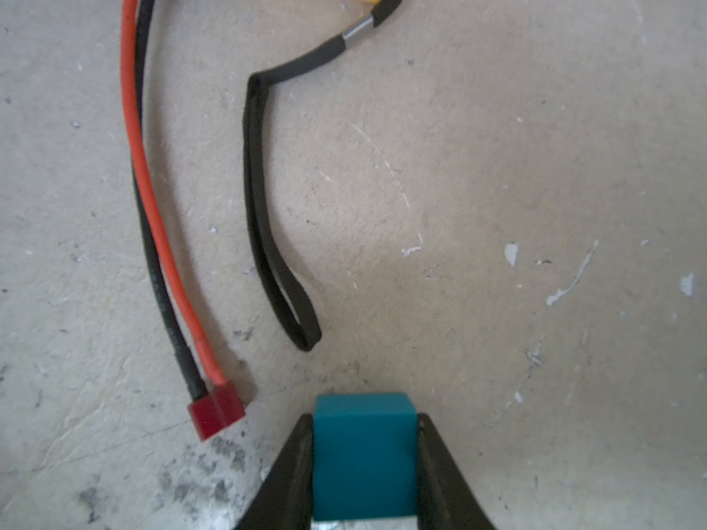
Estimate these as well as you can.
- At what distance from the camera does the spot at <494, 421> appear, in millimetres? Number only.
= 103
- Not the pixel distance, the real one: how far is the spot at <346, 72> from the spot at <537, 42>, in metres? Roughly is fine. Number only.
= 0.08
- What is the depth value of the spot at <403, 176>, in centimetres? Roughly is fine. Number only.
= 11
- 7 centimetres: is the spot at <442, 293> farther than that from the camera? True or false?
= True.
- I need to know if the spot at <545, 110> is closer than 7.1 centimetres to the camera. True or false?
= False.
